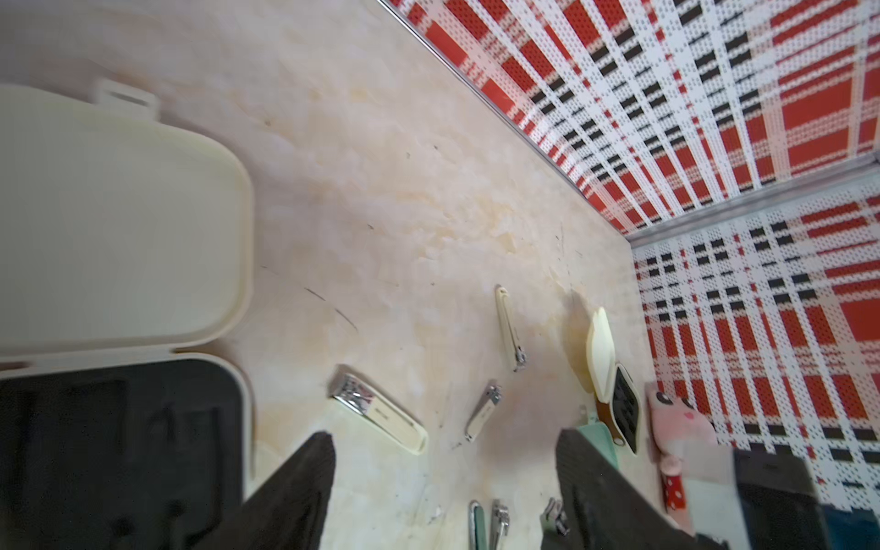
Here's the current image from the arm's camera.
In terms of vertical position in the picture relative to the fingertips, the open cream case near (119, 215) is further up.
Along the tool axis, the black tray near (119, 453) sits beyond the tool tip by 2 cm.
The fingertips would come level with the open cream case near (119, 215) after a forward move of 8 cm.
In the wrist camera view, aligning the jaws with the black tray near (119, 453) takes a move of 14 cm left and 4 cm down.
